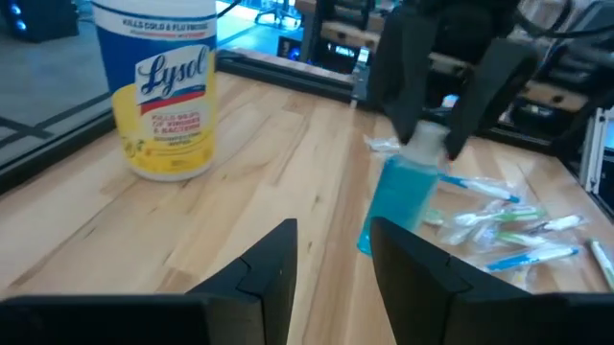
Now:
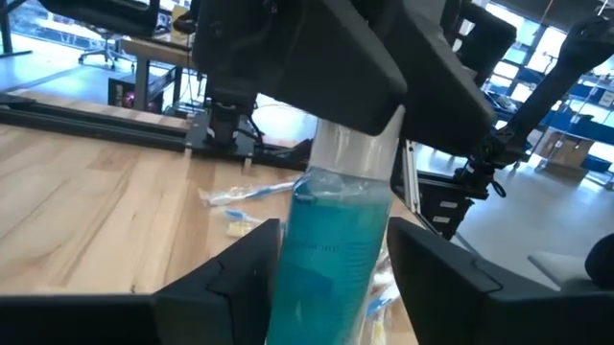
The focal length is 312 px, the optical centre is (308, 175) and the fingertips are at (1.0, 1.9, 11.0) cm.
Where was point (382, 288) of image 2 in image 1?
[529, 248]
